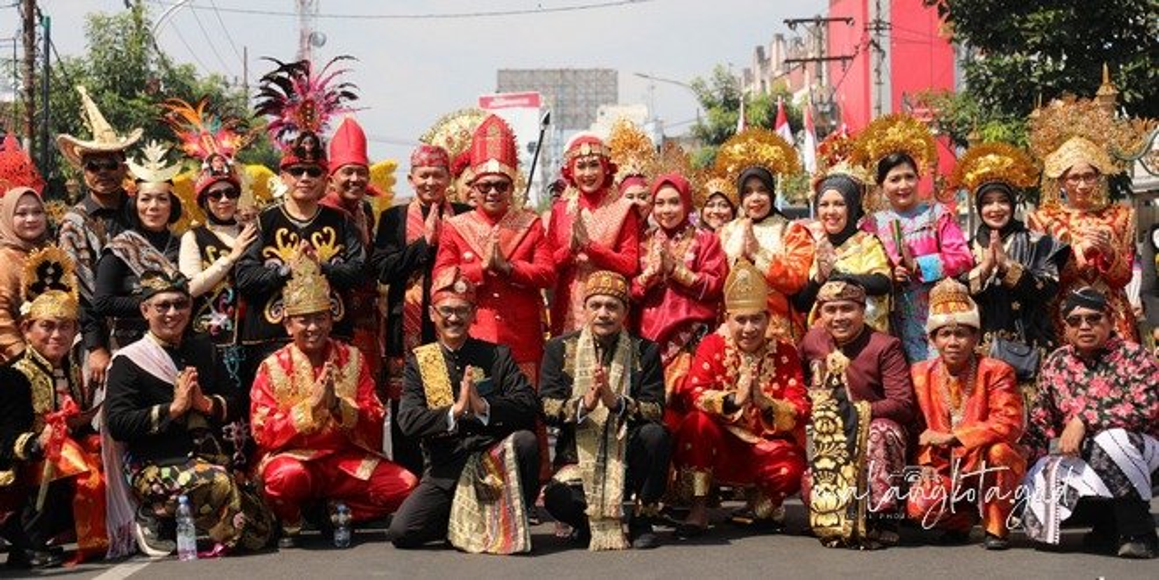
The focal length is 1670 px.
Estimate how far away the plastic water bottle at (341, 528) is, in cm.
793.0
